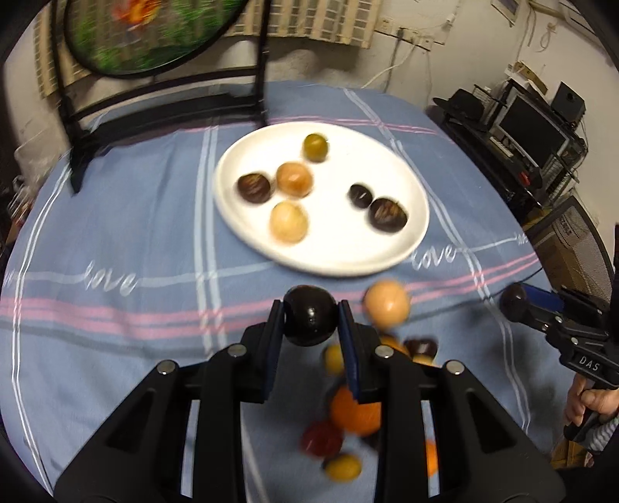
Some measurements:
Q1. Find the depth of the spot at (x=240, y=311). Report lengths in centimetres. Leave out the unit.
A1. 20

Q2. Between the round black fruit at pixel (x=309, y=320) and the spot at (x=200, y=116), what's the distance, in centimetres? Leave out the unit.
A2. 37

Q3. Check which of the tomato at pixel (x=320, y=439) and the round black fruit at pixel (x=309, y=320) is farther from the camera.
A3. tomato

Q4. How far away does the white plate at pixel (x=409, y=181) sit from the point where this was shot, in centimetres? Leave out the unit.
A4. 30

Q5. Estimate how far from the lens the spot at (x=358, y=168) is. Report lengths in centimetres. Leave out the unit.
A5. 33

